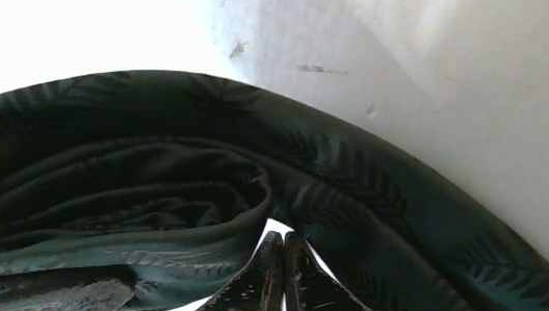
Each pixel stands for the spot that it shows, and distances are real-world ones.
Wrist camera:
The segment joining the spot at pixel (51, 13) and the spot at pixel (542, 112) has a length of 24.2 centimetres.
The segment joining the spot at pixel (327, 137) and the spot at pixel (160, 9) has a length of 9.4 centimetres.
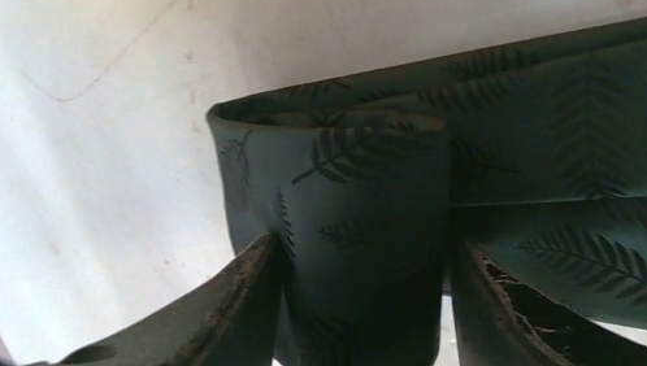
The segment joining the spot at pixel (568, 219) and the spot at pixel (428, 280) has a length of 3.7 centimetres.
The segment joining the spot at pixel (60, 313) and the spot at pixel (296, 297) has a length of 29.2 centimetres.
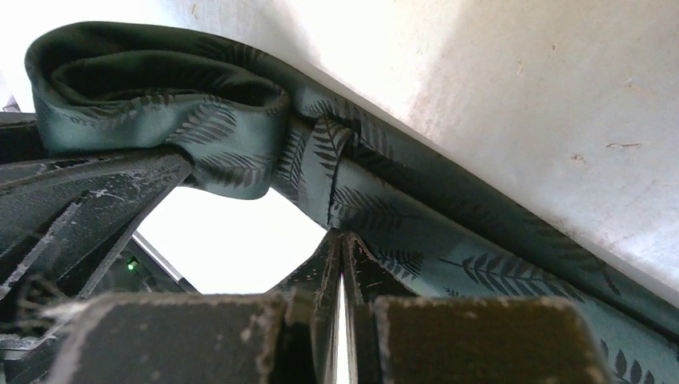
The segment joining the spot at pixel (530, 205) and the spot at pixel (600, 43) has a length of 4.3 centimetres.
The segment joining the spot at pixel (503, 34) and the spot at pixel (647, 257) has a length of 6.7 centimetres.
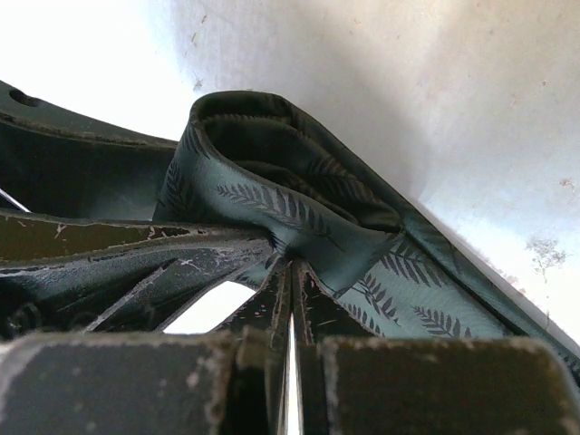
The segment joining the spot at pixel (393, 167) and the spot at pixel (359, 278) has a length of 4.7 centimetres.
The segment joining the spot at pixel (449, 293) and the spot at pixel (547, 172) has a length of 5.0 centimetres.
